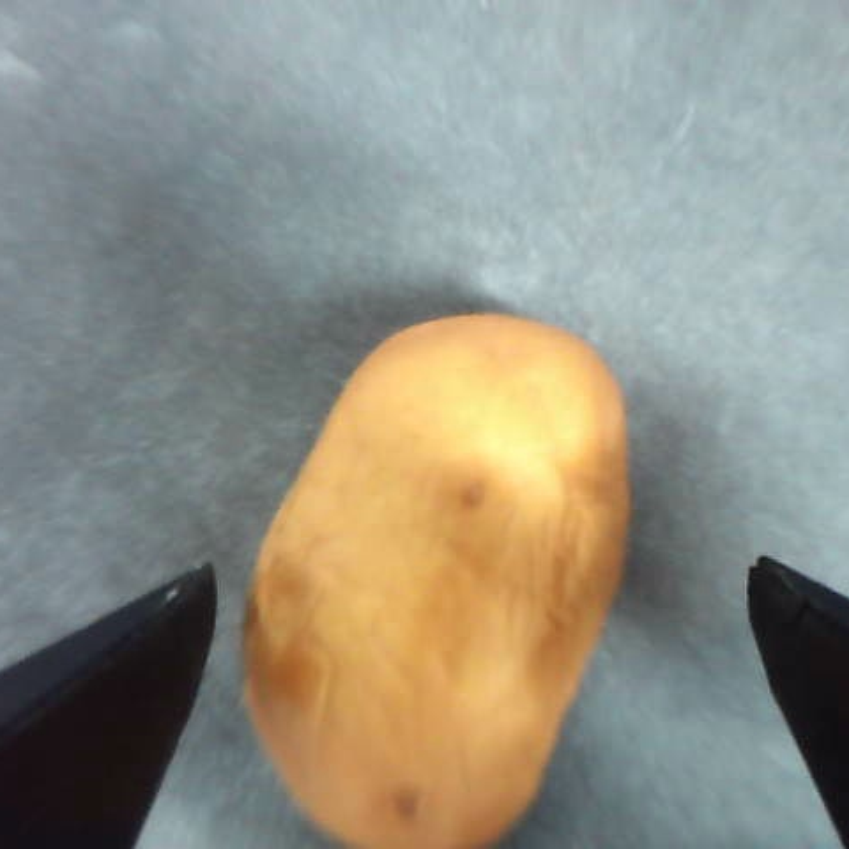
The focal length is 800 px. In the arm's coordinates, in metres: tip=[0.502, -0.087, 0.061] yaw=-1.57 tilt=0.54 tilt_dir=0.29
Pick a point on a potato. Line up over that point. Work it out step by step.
Potato: at (437, 573)
Spot straight below the gripper: (483, 588)
Error right in the picture ≈ -0.005 m
Error up in the picture ≈ 0.003 m
Picture right, in the arm's axes = (cos(yaw), sin(yaw)) = (cos(-1.57), sin(-1.57)) = (0.001, -1.000)
Picture up, in the arm's axes = (-sin(yaw), cos(yaw)) = (1.000, 0.001)
Move = error right · picture right + error up · picture up = -0.005 · (0.001, -1.000) + 0.003 · (1.000, 0.001) = (0.003, 0.005) m
Target = tip + move = (0.502, -0.087) + (0.003, 0.005) = (0.505, -0.082) m
Length of the move = √(0.003² + 0.005²) = 0.006 m
Lined up before moving (within 0.02 m)? 0.006 < 0.02, so yes
